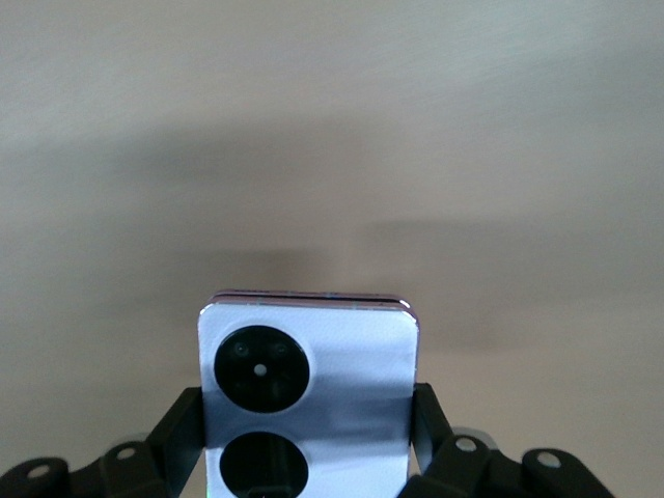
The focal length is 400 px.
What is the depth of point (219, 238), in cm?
23.4
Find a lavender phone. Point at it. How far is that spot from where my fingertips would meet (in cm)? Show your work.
Where the fingertips would meet: at (308, 396), depth: about 16.4 cm
Lavender phone: at (307, 374), depth: about 12.8 cm
Forward = object depth - fingertip depth = 12.8 - 16.4 = -3.6 cm
Right of the fingertips: about 0.2 cm
Down from the fingertips: about -2.0 cm
Straight-line distance = sqrt(forward^2 + right^2 + down^2) = sqrt((-3.6)^2 + 0.2^2 + (-2.0)^2) = 4.1 cm
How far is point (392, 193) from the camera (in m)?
0.222
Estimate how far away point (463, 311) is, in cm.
24.7
